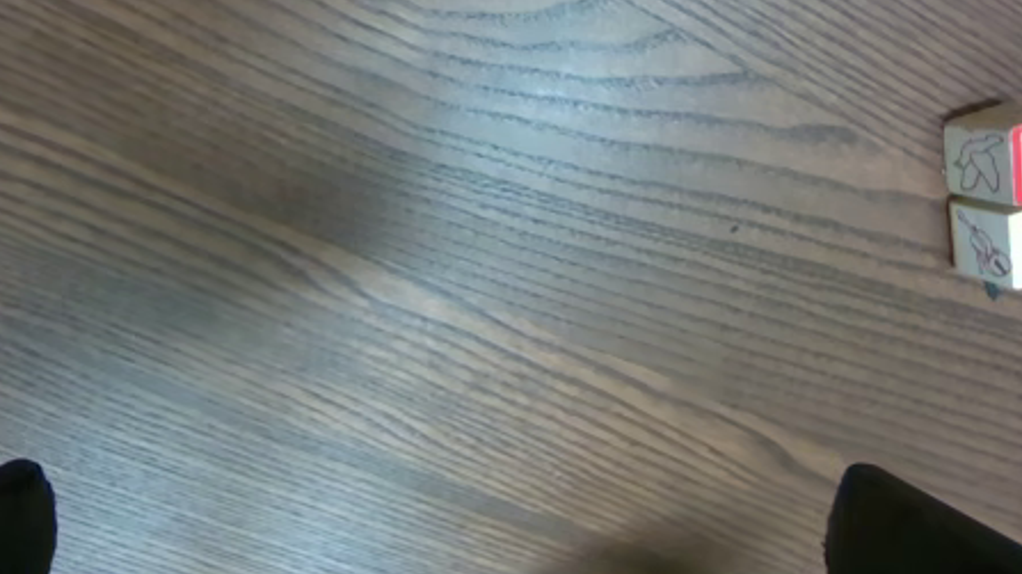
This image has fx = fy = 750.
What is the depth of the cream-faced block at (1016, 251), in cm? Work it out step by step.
Real span ≈ 3.1 cm
Endpoints: (1016, 210), (1017, 290)
Span in the image = √((1017 − 1016)² + (290 − 210)²) = 80 px
Depth = focal length × real span / span in the image = 750 × 3.1 / 80 = 29.1 cm
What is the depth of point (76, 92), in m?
0.24
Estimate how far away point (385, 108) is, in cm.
26.1
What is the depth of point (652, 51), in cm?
26.9
